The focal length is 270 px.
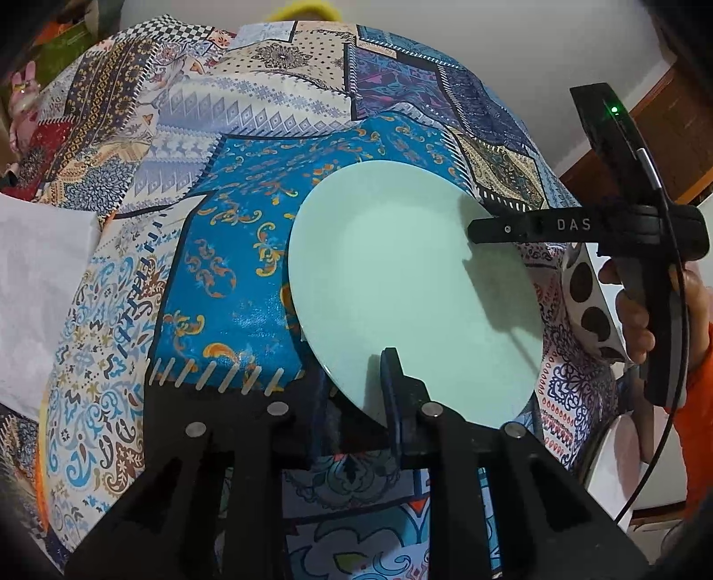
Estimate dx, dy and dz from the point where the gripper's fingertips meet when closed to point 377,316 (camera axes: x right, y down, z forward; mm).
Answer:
(10, -21, 5)

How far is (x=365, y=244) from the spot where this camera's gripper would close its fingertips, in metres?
0.06

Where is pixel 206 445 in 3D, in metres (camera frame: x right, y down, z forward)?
(-0.041, 0.043, 0.057)

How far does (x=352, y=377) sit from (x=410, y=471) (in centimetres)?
5.9

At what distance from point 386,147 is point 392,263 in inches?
4.42

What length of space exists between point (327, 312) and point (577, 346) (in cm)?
22.3

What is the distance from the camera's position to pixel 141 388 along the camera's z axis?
0.321 ft

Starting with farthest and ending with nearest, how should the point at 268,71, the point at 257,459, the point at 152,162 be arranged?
the point at 268,71 → the point at 152,162 → the point at 257,459

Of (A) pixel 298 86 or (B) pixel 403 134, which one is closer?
(B) pixel 403 134

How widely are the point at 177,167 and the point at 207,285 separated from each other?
0.599ft

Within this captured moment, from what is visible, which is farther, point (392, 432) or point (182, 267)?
point (182, 267)

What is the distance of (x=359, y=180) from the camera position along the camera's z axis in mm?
158

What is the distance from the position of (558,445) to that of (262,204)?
251 mm

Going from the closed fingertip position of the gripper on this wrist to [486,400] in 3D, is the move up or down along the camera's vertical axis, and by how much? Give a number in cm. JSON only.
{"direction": "down", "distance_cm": 2.9}

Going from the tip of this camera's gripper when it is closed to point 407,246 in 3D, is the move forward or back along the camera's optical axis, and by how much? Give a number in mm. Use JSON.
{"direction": "forward", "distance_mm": 34}

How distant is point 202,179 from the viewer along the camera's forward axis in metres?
0.21

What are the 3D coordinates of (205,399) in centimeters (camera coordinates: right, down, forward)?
(-6.3, 4.6, 9.5)

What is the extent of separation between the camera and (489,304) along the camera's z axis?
0.550 feet

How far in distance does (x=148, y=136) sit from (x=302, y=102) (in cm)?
18.7

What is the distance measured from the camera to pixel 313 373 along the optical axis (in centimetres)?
9.8

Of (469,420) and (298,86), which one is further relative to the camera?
(298,86)

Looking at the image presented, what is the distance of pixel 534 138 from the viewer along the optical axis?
146.6 centimetres

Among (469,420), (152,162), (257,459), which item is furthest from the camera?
(152,162)

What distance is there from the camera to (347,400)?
0.380ft

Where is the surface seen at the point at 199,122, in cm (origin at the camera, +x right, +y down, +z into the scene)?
(-17.2, -18.0, 22.2)

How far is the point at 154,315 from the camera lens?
116 mm

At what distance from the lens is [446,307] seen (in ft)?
0.51
